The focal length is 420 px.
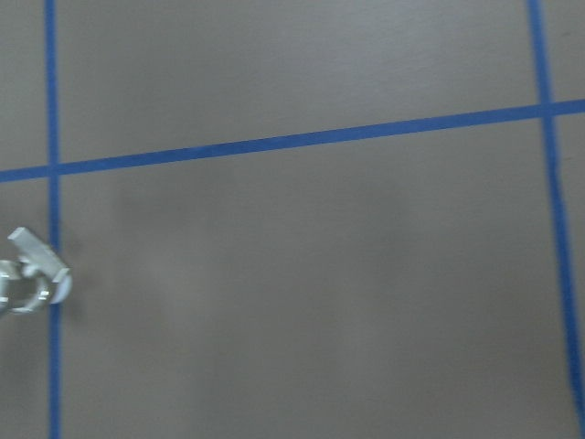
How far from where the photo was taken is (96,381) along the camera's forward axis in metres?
0.34

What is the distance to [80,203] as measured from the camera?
0.35m

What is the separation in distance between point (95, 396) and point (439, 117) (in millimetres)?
351

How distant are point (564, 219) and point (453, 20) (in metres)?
0.17

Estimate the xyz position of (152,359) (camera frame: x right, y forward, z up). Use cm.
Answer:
(-11.2, 33.6, -11.3)

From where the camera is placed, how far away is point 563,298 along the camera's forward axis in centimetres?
30.4

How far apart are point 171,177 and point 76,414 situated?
0.21 metres

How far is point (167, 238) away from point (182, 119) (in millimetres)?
99

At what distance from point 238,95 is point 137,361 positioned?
0.755 feet

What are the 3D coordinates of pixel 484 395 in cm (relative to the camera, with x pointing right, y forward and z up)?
(13.9, 30.5, -12.8)

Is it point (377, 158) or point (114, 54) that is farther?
point (114, 54)

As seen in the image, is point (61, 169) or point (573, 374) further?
point (61, 169)

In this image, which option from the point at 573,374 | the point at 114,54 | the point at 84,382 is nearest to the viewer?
the point at 573,374

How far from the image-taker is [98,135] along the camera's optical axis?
358mm

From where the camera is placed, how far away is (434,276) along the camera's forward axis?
1.037 feet

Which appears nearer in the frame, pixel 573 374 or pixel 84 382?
pixel 573 374

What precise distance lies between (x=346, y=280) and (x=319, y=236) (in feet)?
0.13

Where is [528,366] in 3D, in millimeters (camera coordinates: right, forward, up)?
(170, 303, -107)

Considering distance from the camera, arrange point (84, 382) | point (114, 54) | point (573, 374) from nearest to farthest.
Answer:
1. point (573, 374)
2. point (84, 382)
3. point (114, 54)

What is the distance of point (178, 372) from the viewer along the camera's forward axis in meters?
0.33

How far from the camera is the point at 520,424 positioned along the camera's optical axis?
30.0 centimetres

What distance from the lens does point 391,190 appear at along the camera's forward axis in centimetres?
32.5

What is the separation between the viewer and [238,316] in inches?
13.04
